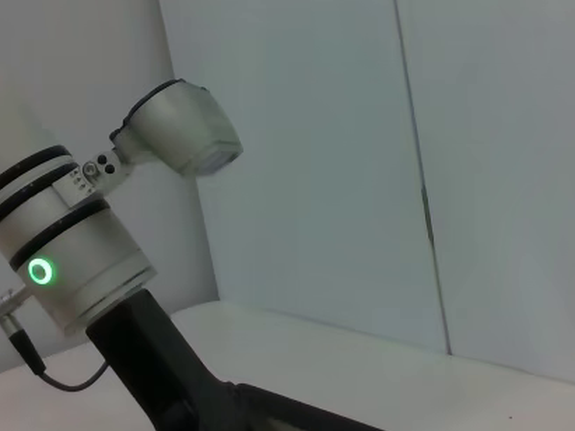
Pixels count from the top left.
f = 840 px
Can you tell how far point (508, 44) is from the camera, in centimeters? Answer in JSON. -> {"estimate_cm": 61.8}
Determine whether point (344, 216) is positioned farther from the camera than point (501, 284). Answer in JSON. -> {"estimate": true}
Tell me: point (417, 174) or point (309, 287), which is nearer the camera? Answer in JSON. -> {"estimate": "point (417, 174)"}
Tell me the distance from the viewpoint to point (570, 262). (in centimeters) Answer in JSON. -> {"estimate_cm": 62.4}
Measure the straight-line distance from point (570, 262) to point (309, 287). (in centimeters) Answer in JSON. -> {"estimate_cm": 35.2}
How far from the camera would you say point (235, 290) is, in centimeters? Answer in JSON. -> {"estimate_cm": 106.0}
